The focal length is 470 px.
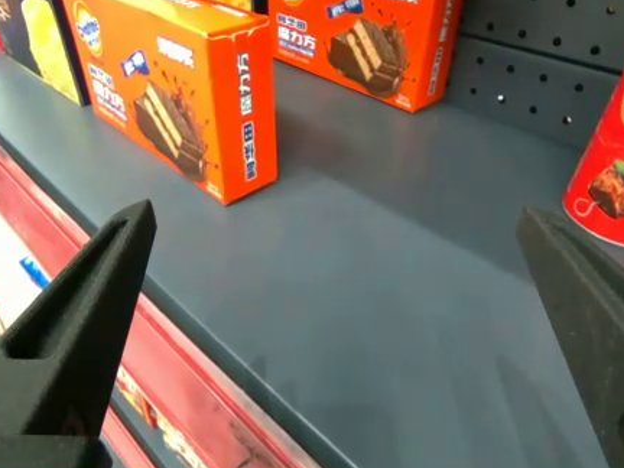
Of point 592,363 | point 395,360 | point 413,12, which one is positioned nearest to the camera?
point 592,363

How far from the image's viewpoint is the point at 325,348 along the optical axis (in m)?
0.22

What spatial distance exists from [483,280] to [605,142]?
10.1 cm

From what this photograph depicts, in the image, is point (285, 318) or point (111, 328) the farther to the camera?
point (285, 318)

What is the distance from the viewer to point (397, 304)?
24.1 centimetres

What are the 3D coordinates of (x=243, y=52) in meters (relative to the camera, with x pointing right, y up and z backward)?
(-0.034, 0.088, -0.230)

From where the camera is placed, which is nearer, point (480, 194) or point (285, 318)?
point (285, 318)

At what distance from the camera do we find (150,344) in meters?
0.23

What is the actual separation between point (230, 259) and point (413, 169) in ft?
0.48

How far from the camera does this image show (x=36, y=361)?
0.07m

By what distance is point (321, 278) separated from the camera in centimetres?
25.0

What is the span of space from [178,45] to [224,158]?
61mm

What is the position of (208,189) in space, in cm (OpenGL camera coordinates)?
(-6.3, 2.7, -28.6)

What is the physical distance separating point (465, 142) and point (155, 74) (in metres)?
0.23

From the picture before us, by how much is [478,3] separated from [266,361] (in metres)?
0.31

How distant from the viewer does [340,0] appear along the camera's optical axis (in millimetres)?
383

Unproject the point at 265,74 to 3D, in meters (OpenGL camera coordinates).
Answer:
(-0.025, 0.083, -0.246)

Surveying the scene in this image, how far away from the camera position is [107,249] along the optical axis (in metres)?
0.10

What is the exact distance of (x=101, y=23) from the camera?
0.28 m

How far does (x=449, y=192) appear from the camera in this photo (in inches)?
12.35

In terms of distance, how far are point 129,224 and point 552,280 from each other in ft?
0.32

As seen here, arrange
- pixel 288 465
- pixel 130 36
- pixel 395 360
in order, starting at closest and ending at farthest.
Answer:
pixel 288 465, pixel 395 360, pixel 130 36

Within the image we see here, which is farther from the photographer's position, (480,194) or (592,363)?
(480,194)
